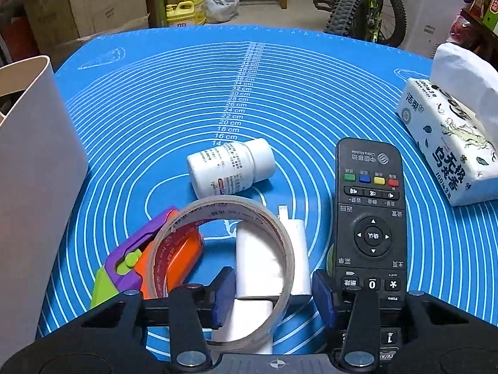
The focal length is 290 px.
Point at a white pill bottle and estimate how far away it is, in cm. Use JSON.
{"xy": [228, 168], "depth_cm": 19.5}
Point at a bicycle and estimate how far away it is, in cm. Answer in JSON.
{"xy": [353, 4], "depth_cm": 45.9}
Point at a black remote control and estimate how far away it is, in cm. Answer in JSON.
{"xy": [370, 239], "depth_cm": 16.7}
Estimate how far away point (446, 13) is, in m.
0.89
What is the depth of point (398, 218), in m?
0.17
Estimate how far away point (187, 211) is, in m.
0.16
